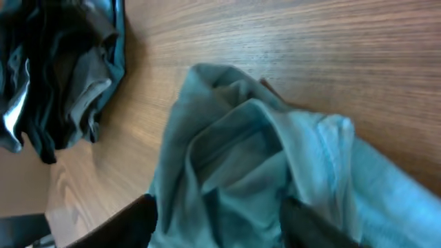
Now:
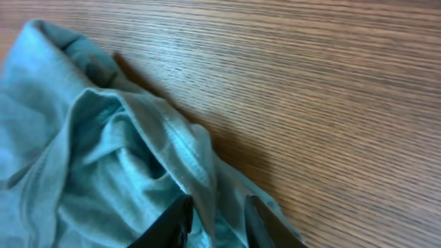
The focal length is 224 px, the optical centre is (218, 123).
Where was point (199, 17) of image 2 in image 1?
[379, 25]
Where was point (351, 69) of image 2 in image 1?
out of view
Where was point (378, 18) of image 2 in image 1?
out of view
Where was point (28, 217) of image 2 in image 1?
out of view
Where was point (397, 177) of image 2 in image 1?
out of view
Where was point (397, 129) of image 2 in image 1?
out of view
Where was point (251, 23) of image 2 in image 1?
out of view
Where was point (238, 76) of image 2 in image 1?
out of view
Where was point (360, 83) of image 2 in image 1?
out of view
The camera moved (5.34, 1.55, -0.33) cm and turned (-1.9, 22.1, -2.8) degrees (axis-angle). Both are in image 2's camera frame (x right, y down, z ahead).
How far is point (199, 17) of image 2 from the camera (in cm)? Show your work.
In image 1: (379, 25)
Lens distortion: small
With the camera's turn undone = (379, 25) rotated by (1.9, -22.1, 2.8) degrees = (277, 38)
Disparity in x = 277 - 199 = 78 px
Pixels from centre = 277 - 218 = 59 px
Depth = (focal length · move right - pixels from centre · move ahead) / disparity = (224 · 5.34 - 59 · (-0.33)) / 78 = (1196.16 - (-19.47)) / 78 = 1215.63 / 78 = 15.6 cm
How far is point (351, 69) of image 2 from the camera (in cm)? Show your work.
In image 1: out of view, so can't triangulate
Depth by eye ≈ 11.8 cm
